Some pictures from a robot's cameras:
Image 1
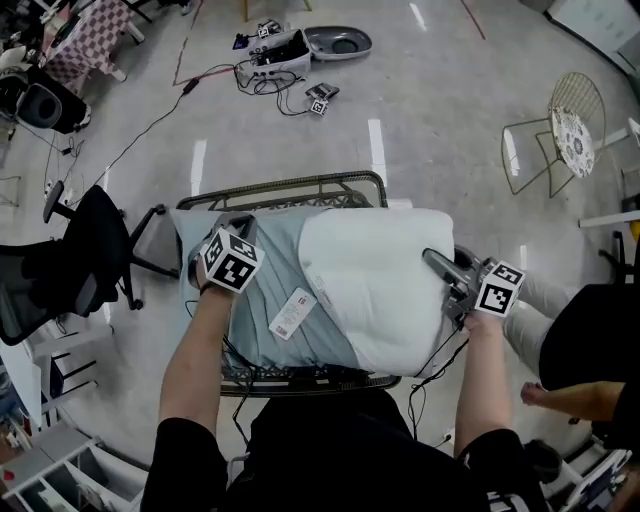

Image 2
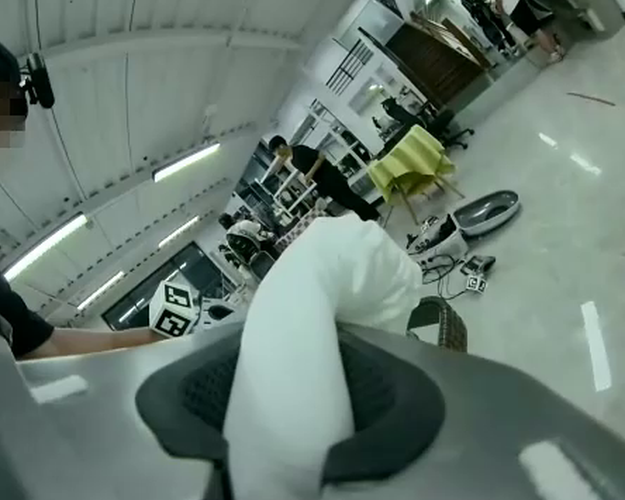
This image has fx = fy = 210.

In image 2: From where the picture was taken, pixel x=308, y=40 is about 240 centimeters away.
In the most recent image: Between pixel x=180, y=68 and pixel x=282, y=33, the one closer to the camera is pixel x=180, y=68.
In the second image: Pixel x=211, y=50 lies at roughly 160 centimeters from the camera.
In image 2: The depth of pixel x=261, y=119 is 384 centimeters.
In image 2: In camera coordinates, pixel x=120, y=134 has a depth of 158 centimeters.
